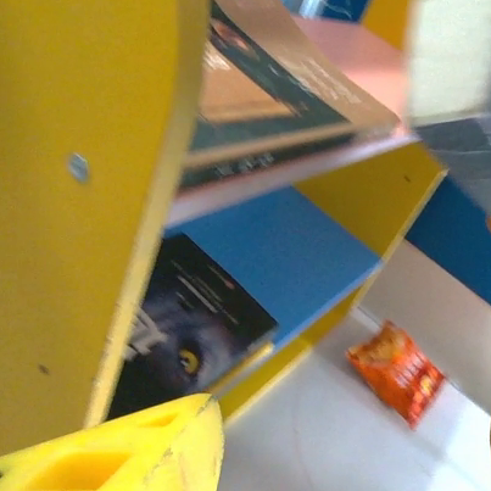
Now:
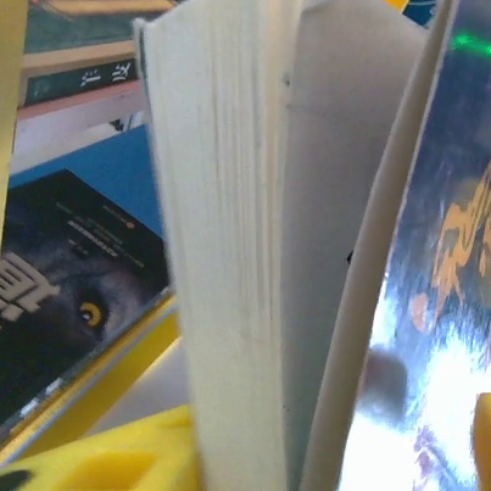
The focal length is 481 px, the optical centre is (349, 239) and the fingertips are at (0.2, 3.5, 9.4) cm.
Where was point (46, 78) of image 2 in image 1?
[195, 170]
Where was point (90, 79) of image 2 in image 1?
[224, 171]
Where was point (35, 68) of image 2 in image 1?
[189, 164]
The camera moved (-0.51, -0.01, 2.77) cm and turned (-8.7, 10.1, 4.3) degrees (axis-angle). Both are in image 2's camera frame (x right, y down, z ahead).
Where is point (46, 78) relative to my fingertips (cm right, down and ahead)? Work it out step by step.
Same point in image 1: (195, 170)
Lens distortion: too large to triangulate
Estimated depth ≈ 14.2 cm
Right of the camera ≈ -9.1 cm
Down from the camera ≈ -4.8 cm
Offset = (right, down, depth) - fingertips = (-9.1, -4.8, 14.2) - (0.2, 3.5, 9.4) = (-9.3, -8.3, 4.8) cm
Would the fingertips close on that exact spot? no
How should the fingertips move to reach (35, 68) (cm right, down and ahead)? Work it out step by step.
Same point in image 1: (189, 164)
Lens distortion: small
Without the rotation = (189, 164) rotated by (8.7, -10.1, -4.3) degrees = (71, 94)
Parallax in x = 71 - 35 = 36 px
Pixels from centre = 71 - 349 = -278 px
Depth = (focal length × move right - pixels from centre × move ahead) / parallax = (481 × (-0.51) - (-278) × 2.77) / 36 = (-245.31 - (-770.06)) / 36 = 524.75 / 36 = 14.6 cm
Right of the camera = (x - centre x) × depth / focal length = (35 - 349) × 14.6 / 481 = -9.5 cm
Down from the camera = (y - centre y) × depth / focal length = (68 - 239) × 14.6 / 481 = -5.2 cm
Offset = (right, down, depth) - fingertips = (-9.5, -5.2, 14.6) - (0.2, 3.5, 9.4) = (-9.7, -8.7, 5.2) cm
Would the fingertips close on that exact spot? no
